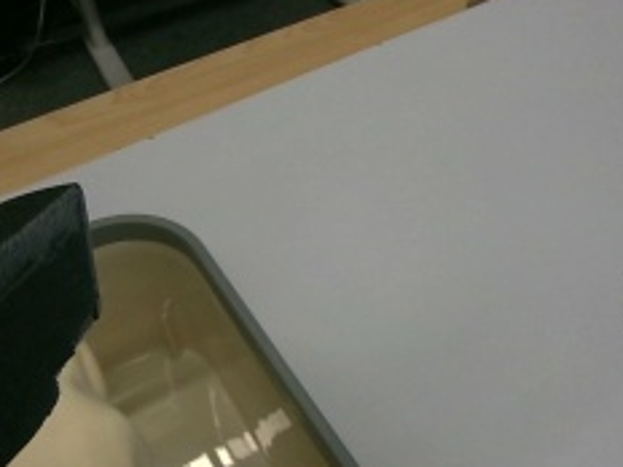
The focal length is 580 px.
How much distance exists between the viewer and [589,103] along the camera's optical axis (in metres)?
0.421

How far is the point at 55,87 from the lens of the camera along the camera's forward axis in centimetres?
163.5

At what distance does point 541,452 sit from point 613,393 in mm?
50

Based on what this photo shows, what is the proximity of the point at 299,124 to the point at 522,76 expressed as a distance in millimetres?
180

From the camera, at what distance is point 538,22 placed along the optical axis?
49.7 cm

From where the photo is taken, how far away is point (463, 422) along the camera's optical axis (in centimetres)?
26.4

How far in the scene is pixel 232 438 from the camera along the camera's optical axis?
260mm

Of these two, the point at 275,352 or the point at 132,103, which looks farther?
the point at 132,103

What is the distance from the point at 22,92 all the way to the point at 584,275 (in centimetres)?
167.1

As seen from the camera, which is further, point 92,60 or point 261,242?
point 92,60

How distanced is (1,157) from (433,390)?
0.348 metres

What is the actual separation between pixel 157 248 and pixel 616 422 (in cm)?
21.8

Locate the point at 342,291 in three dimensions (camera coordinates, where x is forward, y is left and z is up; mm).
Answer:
(316, -17, -31)

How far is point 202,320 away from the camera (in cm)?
25.5

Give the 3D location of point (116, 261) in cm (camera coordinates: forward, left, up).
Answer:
(24.2, 8.0, -1.2)

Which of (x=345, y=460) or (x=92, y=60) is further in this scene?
(x=92, y=60)

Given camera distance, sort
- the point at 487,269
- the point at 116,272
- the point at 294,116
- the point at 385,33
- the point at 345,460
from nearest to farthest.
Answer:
the point at 345,460
the point at 116,272
the point at 487,269
the point at 294,116
the point at 385,33

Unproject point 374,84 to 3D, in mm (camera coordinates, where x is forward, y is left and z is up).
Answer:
(442, -48, 114)

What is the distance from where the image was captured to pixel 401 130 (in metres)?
0.406

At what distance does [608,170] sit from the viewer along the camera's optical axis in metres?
0.373

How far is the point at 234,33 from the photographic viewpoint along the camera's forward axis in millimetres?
1760

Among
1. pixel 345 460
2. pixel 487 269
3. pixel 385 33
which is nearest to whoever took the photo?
pixel 345 460

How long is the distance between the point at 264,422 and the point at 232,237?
13.9 centimetres
